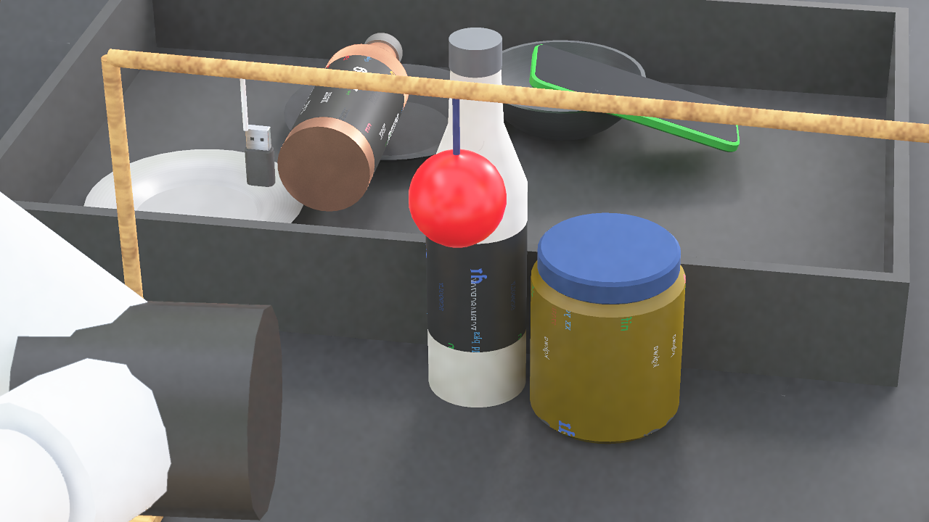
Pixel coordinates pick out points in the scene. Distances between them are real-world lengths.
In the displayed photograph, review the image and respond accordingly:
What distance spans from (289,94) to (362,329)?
13.74 inches

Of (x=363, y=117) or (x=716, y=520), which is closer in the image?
(x=716, y=520)

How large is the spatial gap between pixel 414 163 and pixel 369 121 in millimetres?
107

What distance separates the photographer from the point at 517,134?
5.212 feet

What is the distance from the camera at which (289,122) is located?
1.566 metres

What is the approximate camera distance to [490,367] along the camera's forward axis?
1277 mm

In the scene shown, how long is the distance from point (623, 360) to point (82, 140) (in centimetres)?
52.7

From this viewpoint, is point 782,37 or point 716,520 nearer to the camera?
point 716,520

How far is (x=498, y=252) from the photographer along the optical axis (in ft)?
4.059

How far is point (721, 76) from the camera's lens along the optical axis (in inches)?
64.94

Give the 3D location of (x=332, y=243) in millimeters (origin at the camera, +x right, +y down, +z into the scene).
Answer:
(-82, -11, 1324)

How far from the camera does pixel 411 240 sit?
1314mm

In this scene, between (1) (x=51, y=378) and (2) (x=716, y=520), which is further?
(2) (x=716, y=520)

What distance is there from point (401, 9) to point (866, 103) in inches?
14.42

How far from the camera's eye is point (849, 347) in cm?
129.7

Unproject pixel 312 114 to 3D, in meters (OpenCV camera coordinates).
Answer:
(-0.103, -0.099, 1.440)

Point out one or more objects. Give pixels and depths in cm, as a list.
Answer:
- phone (624, 83): 153.3 cm
- jar (607, 328): 120.9 cm

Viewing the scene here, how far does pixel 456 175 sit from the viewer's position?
3.467 ft
